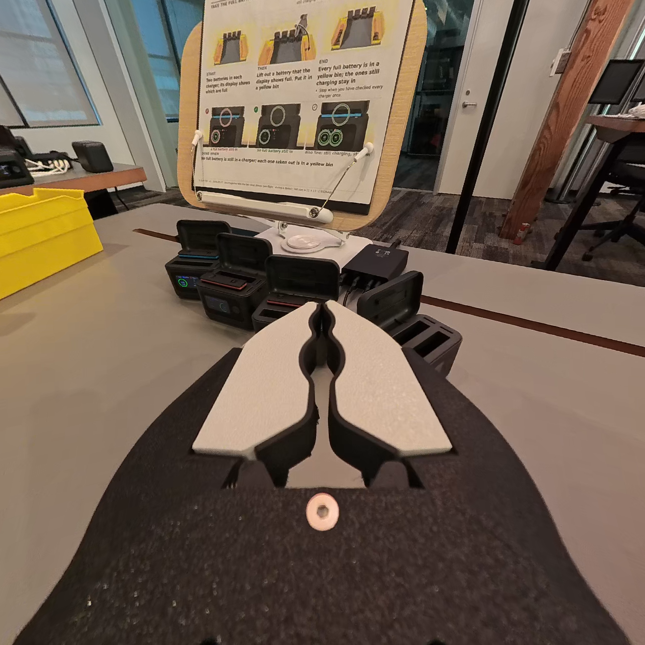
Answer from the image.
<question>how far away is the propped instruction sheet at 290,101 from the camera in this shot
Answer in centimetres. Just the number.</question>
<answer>33.0</answer>
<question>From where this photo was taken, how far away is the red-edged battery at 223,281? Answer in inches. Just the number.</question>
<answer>11.9</answer>
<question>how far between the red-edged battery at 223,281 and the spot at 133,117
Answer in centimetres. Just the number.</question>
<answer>447.6</answer>
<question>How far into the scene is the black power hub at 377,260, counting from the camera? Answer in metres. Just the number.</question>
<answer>0.403</answer>
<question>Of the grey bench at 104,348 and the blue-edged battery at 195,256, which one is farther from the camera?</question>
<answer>blue-edged battery</answer>
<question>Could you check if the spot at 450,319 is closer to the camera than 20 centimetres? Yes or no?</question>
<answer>no</answer>
